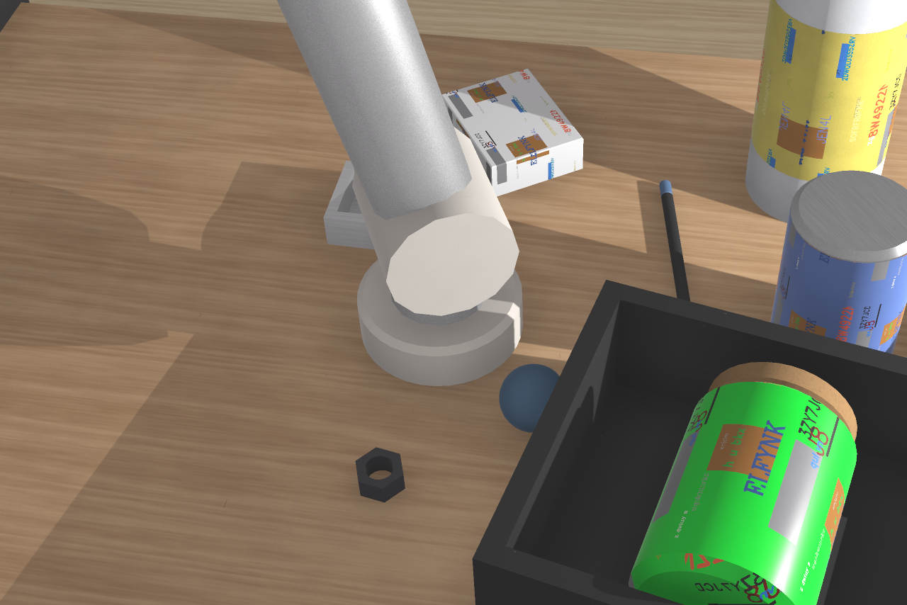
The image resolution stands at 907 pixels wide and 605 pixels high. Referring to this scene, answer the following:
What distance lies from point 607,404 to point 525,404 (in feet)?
0.201

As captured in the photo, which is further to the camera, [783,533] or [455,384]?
[455,384]

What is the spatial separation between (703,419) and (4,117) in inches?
23.64

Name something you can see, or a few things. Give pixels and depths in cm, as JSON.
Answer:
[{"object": "pen", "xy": [674, 241], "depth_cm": 91.0}, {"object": "box", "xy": [516, 131], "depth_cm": 96.3}]

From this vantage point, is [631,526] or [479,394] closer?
[631,526]

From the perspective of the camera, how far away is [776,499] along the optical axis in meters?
0.670

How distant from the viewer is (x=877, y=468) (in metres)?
0.785

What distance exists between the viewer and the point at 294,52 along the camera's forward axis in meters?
1.085

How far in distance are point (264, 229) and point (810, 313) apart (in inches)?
14.54

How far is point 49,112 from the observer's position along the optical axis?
1048 mm

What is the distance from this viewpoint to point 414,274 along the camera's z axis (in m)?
0.777

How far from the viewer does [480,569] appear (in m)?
0.676

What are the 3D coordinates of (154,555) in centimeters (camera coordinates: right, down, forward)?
(-16.5, 14.0, 77.1)

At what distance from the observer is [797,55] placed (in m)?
0.838

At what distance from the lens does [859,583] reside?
2.410 feet

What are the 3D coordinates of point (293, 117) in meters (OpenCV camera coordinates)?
(-0.118, -0.136, 1.030)

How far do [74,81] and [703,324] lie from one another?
1.820 feet
